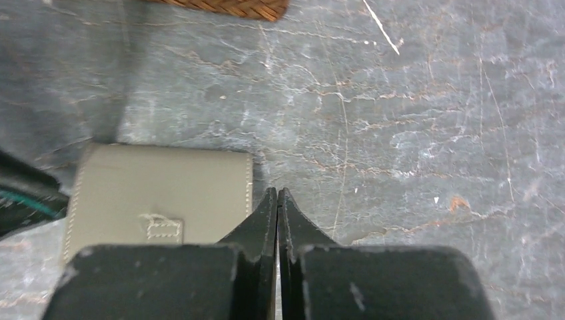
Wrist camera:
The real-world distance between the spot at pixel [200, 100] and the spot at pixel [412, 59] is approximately 164 mm.
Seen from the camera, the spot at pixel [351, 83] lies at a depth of 216 mm.
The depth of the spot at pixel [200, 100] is 198 mm.
